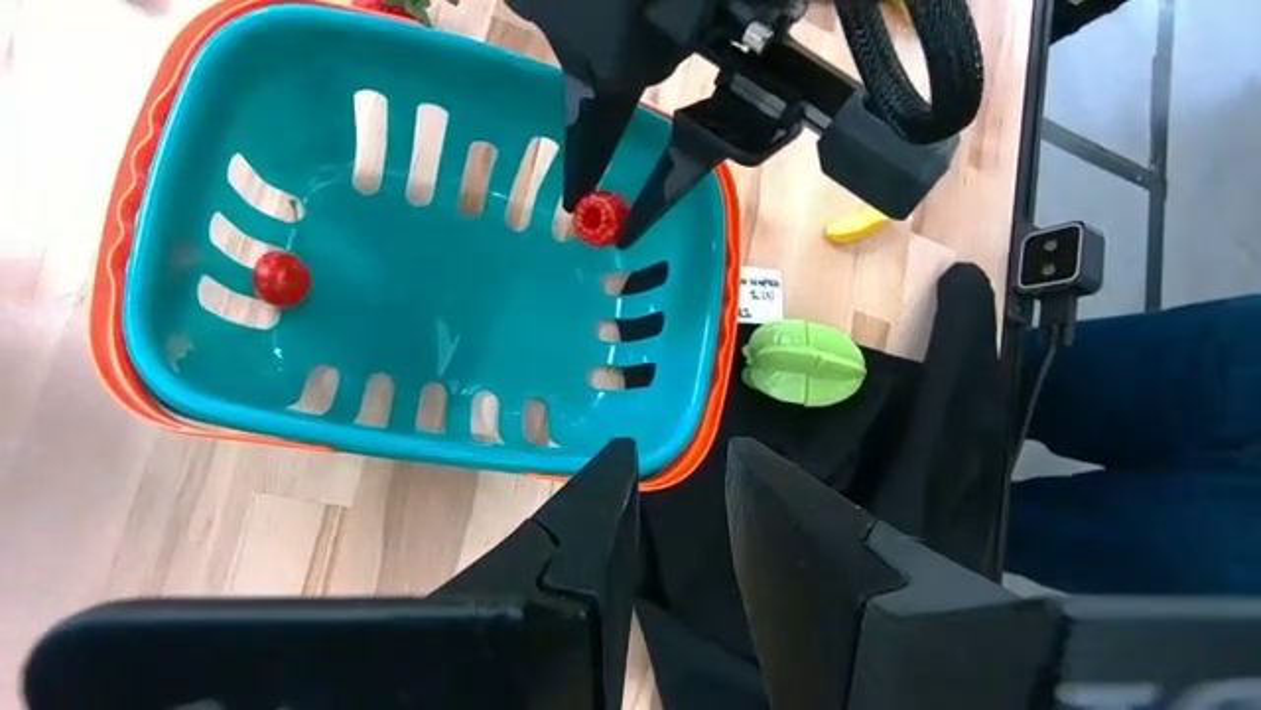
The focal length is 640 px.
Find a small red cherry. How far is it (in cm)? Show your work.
Pixel: (282, 275)
Opposite edges: (273, 304), (290, 254)
Size in the image = √((290 - 273)² + (304 - 254)²) = 53 px
Physical size ≈ 2.5 cm
Distance from the camera = focal length · physical size / size in the image = 640 · 2.5 / 53 = 30.2 cm
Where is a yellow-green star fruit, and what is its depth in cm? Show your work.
Pixel: (802, 357)
Opposite edges: (747, 362), (863, 362)
Size in the image = 863 - 747 = 116 px
Physical size ≈ 7.1 cm
Distance from the camera = focal length · physical size / size in the image = 640 · 7.1 / 116 = 39.2 cm
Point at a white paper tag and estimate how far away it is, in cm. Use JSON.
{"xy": [759, 279], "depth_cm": 40.1}
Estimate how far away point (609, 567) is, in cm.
6.5
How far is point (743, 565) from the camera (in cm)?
9.3
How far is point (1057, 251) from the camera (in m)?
0.450
